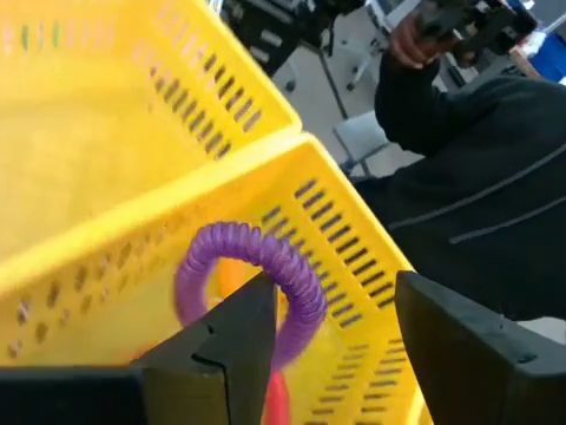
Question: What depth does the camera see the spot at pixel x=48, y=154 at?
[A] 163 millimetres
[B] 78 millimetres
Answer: [A]

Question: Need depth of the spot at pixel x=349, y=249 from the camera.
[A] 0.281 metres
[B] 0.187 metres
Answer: [B]

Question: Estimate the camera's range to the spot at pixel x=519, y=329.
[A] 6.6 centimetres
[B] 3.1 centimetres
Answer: [A]

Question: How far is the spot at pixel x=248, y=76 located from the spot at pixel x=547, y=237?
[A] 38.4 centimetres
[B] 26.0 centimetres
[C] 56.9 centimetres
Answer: [C]

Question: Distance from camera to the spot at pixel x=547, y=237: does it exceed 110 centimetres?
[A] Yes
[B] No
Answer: [B]

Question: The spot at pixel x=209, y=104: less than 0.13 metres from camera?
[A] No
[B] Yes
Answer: [A]

